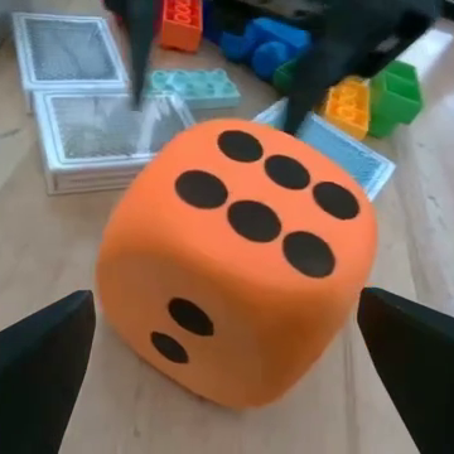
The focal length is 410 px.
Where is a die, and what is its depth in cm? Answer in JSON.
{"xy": [240, 257], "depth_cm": 10.7}
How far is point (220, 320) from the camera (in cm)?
11.8
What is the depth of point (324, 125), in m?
0.283
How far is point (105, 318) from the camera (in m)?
0.182
